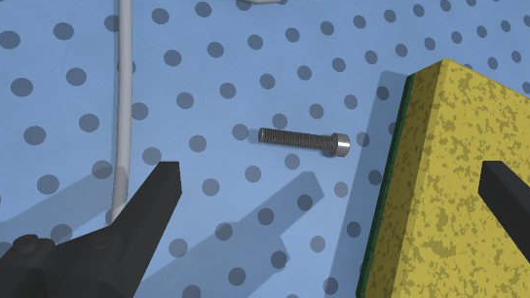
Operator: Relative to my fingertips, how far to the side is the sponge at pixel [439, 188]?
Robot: Right by 1.7 in.
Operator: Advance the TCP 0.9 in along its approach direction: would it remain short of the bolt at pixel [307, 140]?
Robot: Yes.
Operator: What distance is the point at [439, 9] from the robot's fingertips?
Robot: 5.0 in.
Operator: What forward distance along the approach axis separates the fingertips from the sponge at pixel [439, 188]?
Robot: 1.1 in.
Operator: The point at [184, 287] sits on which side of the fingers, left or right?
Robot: Left.
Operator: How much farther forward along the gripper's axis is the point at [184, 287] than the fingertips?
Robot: 0.3 in.
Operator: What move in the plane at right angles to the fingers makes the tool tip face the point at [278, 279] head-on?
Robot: Left by 0.7 in and down by 2.0 in.
